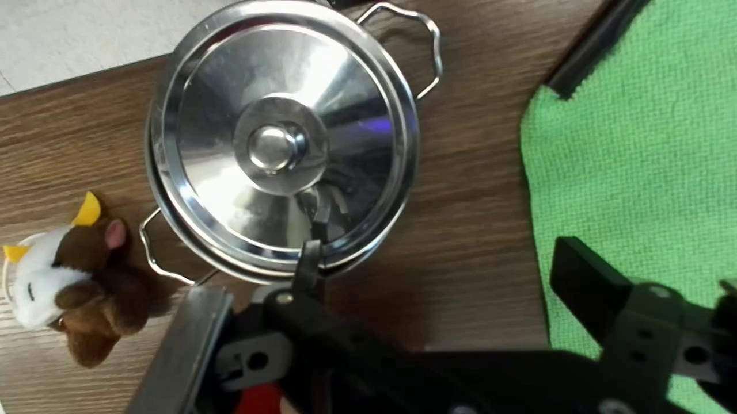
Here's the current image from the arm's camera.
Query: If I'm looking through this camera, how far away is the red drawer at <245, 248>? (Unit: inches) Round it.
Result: I can't answer that: there isn't a red drawer in the photo.
Query: Range to point <715, 152>? (Unit: inches) Round it.
Result: Approximately 6 inches.
Query: Is the brown-and-white plush toy at <81, 290> less than 10 inches from the camera? Yes or no?
Result: Yes.
Query: Tell me how far it is between point <258, 263> and point <320, 107>. (Unit: inches) Round it.
Result: I'd say 3 inches.
